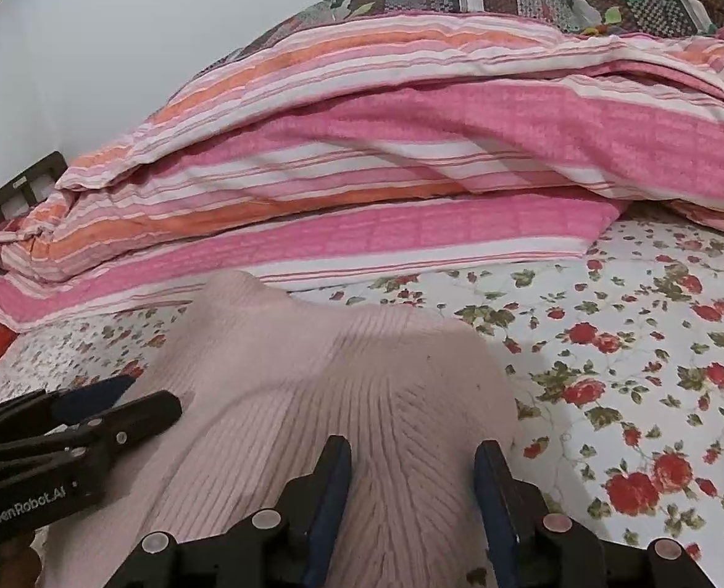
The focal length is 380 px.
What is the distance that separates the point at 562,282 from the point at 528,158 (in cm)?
10.6

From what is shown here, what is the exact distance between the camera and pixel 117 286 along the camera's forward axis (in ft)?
1.464

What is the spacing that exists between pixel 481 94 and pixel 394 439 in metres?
0.260

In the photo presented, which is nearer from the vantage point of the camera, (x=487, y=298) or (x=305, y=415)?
(x=305, y=415)

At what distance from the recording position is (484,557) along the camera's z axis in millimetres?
104

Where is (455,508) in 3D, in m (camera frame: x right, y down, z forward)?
(0.027, 0.064, 0.099)

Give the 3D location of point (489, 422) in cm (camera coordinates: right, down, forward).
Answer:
(4.9, 4.9, 13.4)

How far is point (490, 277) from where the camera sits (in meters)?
0.249

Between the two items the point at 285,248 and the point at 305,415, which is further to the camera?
the point at 285,248

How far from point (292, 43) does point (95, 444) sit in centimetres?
39.2

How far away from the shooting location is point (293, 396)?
0.154 metres

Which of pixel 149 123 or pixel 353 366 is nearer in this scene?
pixel 353 366

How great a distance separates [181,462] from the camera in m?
0.129

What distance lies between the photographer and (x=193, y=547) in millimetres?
67

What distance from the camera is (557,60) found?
23.5 centimetres

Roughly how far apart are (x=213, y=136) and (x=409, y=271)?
253 millimetres

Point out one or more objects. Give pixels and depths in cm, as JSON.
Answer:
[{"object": "bed", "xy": [439, 137], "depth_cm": 28.3}]

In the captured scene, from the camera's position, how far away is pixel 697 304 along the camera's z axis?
6.85 inches
